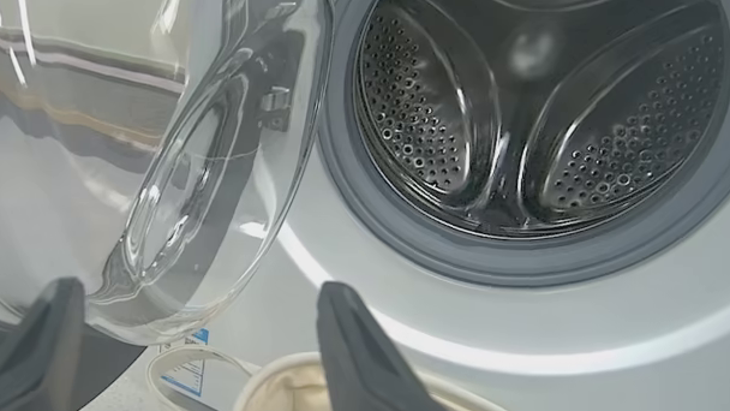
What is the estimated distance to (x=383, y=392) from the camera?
75mm

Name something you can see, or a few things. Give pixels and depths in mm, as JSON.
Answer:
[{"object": "bare steel drum", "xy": [533, 65], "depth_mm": 808}]

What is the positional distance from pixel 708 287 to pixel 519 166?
0.35m

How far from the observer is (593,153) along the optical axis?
2.619ft

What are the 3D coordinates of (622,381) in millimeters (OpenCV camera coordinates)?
(213, 150, 548)

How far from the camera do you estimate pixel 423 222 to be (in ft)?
1.97

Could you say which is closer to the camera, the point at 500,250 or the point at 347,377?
the point at 347,377

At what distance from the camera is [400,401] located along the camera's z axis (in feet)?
0.24

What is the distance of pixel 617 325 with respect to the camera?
55.4 centimetres

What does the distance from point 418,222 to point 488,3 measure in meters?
0.34

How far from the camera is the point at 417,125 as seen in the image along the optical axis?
87.6cm

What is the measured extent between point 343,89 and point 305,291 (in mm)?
208

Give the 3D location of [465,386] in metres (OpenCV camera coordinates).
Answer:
(0.096, 0.178, 0.603)

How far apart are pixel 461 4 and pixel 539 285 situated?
0.40 meters

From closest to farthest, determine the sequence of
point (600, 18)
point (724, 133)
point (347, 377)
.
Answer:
point (347, 377) < point (724, 133) < point (600, 18)

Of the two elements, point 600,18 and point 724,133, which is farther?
point 600,18

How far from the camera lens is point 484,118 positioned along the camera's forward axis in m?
0.86

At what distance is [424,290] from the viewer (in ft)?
1.97
